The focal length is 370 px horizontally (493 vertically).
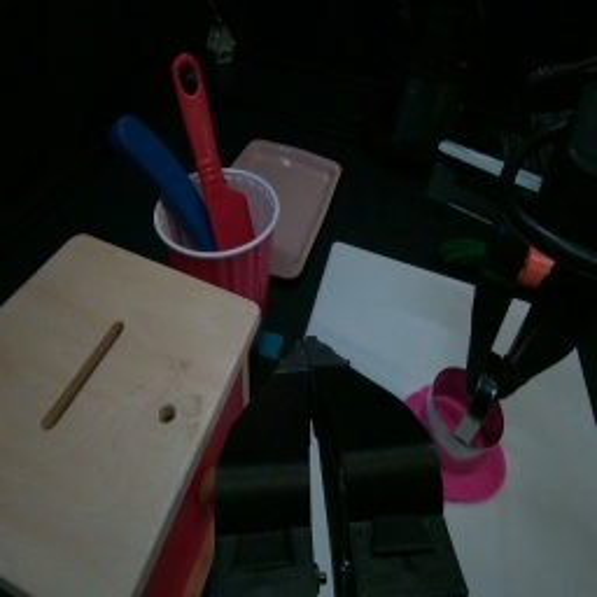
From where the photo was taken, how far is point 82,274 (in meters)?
0.240

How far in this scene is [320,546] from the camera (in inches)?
10.25

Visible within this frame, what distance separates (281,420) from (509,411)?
32.2cm

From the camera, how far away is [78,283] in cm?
23.6

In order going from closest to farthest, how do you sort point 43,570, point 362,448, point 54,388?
1. point 362,448
2. point 43,570
3. point 54,388

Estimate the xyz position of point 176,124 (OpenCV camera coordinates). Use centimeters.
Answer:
(-21.3, -22.9, 61.8)

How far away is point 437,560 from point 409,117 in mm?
590

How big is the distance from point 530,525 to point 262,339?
0.253 m

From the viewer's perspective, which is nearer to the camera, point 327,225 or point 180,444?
point 180,444

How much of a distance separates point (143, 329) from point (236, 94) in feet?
1.866

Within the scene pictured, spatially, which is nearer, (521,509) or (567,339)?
(567,339)

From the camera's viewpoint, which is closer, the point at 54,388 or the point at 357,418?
the point at 357,418

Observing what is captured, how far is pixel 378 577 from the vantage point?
0.066 metres

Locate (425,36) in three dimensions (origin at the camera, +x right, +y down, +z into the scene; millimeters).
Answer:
(188, -302, 543)

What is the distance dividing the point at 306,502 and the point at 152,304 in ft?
0.609

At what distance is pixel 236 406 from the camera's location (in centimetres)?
22.8

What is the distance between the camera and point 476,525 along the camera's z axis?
275mm

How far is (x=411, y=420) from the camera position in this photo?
0.272 ft

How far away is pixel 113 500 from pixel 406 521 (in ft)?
0.468

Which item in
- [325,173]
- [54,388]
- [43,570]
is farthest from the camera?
[325,173]

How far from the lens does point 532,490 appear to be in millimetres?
294

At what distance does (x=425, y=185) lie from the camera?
558 mm

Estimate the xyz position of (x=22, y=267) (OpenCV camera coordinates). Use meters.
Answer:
(-0.312, -0.031, 0.403)
